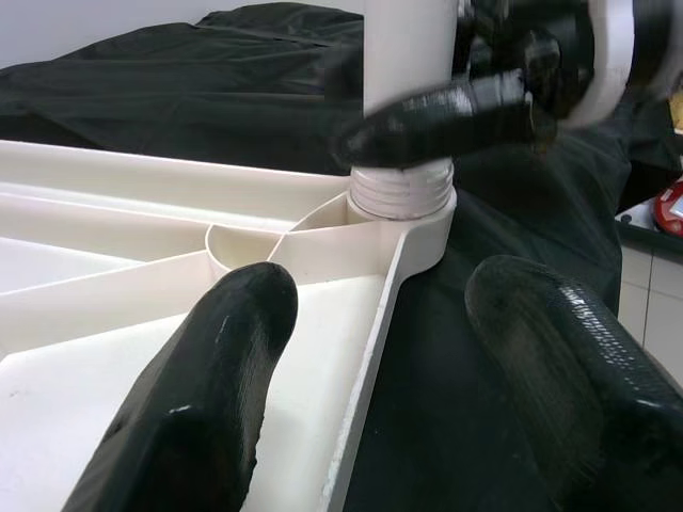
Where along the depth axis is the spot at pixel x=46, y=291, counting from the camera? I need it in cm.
approximately 18.7 cm

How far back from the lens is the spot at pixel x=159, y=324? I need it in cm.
approximately 19.3 cm

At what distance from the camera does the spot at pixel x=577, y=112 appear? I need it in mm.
approximately 158 mm

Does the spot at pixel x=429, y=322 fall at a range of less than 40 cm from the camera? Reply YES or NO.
YES

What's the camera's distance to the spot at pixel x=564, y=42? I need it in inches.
approximately 5.8 in

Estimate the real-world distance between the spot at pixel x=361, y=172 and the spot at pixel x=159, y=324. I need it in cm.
approximately 11.3 cm

